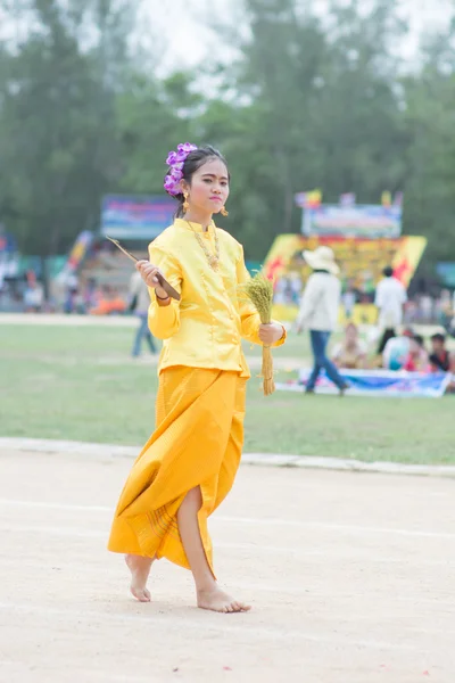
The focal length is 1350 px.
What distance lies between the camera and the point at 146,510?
532 cm

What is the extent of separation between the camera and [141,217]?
61.3 meters

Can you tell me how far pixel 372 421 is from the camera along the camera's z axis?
545 inches

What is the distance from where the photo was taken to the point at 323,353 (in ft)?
55.0

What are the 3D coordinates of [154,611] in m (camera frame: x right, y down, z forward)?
(-0.28, 1.05, 5.25)

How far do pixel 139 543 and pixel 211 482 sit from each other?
0.37m

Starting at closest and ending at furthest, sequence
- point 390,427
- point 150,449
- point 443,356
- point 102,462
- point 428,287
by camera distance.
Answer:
1. point 150,449
2. point 102,462
3. point 390,427
4. point 443,356
5. point 428,287

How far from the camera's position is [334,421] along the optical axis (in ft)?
45.1

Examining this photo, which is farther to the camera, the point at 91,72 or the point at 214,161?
the point at 91,72

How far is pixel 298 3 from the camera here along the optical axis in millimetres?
69062

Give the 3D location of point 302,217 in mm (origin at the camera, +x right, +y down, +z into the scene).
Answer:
(3781, -6264, 68625)

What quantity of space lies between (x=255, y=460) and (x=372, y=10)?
61.1m

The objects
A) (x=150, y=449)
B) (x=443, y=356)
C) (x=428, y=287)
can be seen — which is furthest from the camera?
(x=428, y=287)

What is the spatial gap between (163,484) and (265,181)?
63075mm

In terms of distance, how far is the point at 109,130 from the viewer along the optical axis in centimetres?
7019

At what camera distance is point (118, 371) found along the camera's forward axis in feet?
68.2

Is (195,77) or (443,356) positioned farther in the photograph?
(195,77)

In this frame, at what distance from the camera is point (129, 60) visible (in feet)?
235

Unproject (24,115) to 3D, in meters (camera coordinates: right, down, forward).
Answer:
(-10.43, -11.60, 69.44)

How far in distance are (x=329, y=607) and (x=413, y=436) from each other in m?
7.23

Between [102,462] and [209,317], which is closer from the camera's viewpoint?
[209,317]

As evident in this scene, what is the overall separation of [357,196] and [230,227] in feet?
21.6

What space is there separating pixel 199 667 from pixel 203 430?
1.17m
